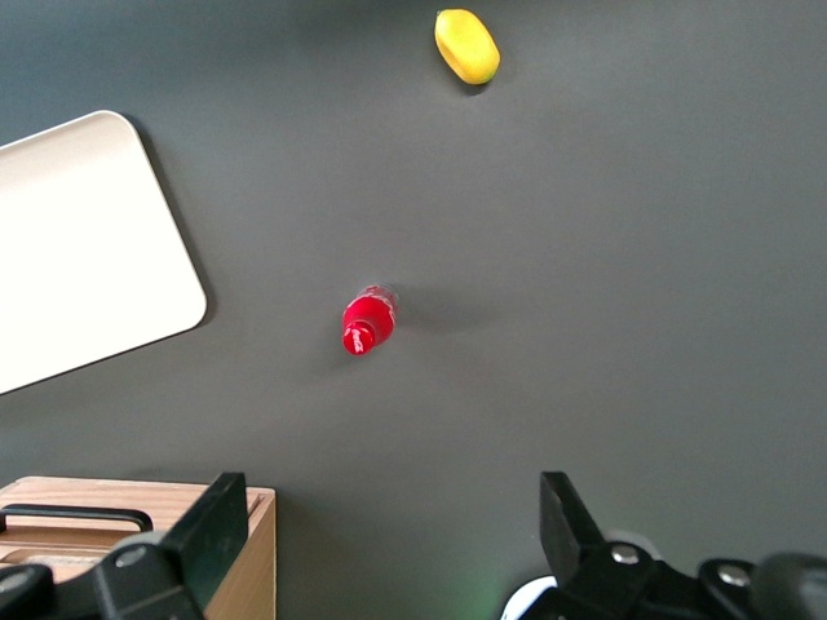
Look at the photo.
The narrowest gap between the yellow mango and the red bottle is 24 centimetres.
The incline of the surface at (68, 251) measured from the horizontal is 1 degree.
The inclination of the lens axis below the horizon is 81 degrees.
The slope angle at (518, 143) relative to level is 0 degrees.
